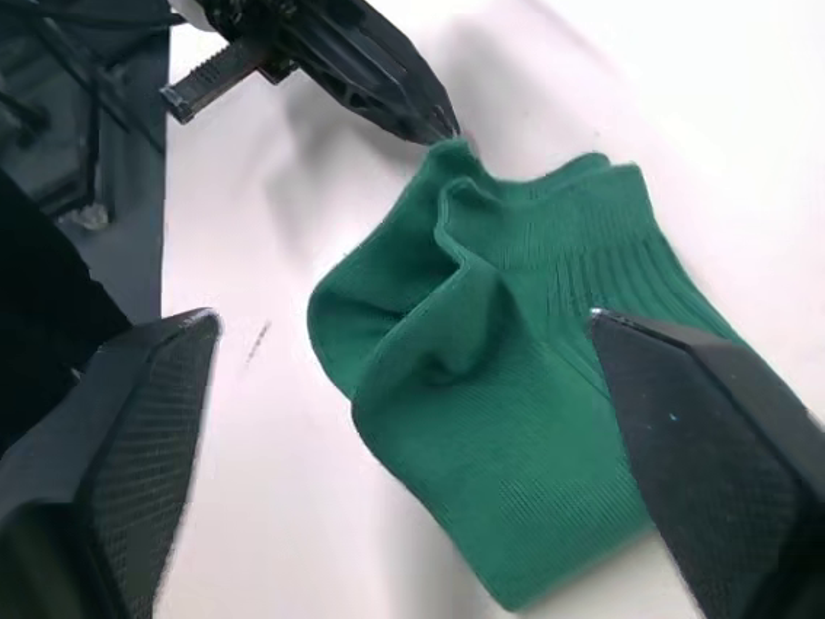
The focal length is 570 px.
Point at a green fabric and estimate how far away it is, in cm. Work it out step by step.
Location: (520, 399)
Edges: (368, 446), (673, 253)
Size in pixels = √((673 − 368)² + (446 − 253)²) = 361 px
True size ≈ 10.5 cm
Depth = focal length × true size / size in pixels = 570 × 10.5 / 361 = 16.6 cm
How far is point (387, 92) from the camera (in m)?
0.192
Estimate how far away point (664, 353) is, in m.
0.077
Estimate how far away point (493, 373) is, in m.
0.160
